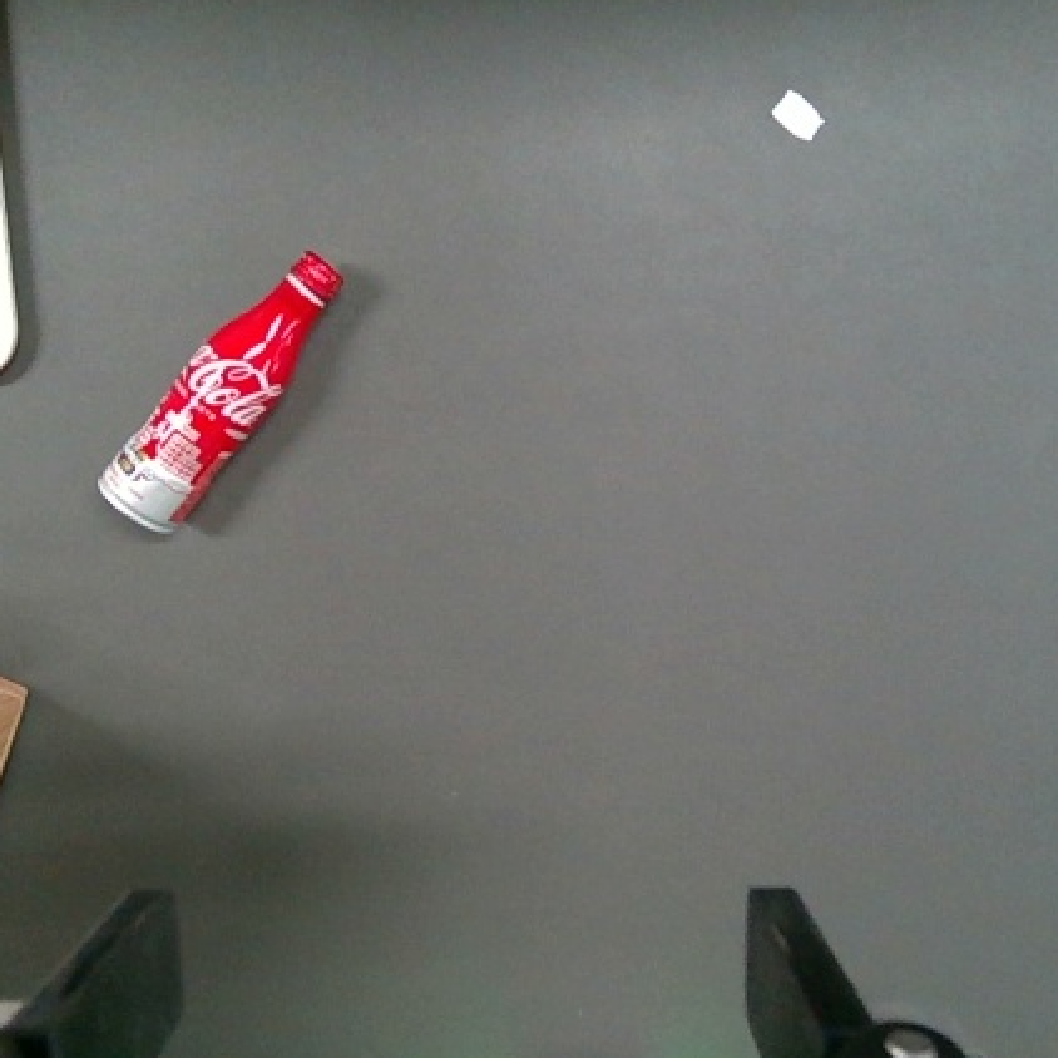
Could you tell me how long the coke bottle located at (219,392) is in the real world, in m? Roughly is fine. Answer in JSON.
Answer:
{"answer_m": 0.19}
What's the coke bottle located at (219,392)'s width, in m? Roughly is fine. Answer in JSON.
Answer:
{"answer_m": 0.05}
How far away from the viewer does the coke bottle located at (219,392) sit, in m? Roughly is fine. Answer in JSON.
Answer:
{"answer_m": 0.55}
